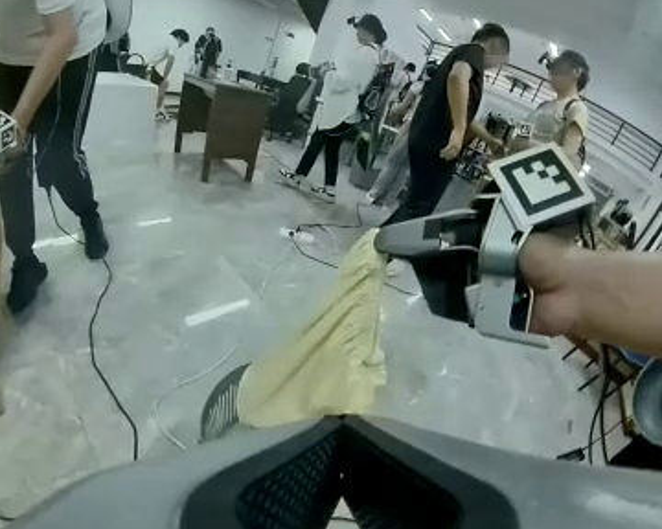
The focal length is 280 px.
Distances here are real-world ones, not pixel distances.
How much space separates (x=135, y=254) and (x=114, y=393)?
745 millimetres

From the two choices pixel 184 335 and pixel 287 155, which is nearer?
pixel 184 335

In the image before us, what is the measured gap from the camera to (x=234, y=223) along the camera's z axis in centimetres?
173.2

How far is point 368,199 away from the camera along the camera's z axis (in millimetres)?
2909

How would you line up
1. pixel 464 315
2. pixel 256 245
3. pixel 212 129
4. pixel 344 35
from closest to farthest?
pixel 464 315
pixel 256 245
pixel 212 129
pixel 344 35

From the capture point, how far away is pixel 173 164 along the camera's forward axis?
2.209 metres

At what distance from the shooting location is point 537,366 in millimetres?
1494

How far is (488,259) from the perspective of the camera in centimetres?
19.3

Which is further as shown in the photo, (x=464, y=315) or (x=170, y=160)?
(x=170, y=160)

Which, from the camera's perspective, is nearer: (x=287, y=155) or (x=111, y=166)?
(x=111, y=166)

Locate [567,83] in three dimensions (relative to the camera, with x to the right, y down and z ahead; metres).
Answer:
(1.280, -1.026, 1.085)

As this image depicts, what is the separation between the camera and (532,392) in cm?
128.0

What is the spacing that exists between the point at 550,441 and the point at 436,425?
726 millimetres

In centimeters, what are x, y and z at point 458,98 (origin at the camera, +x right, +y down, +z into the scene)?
(60.9, -82.0, 116.7)

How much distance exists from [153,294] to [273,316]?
0.527m

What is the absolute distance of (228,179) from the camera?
2.259 metres

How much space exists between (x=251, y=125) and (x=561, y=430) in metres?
2.903

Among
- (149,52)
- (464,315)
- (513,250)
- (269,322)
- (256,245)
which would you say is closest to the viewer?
(513,250)

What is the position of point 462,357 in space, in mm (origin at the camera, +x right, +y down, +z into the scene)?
(709, 502, 1359)

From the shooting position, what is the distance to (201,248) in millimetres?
1423

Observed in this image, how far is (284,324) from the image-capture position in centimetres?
119.1

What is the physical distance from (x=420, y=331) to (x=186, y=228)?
4.745 ft

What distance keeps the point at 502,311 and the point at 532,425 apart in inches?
58.03
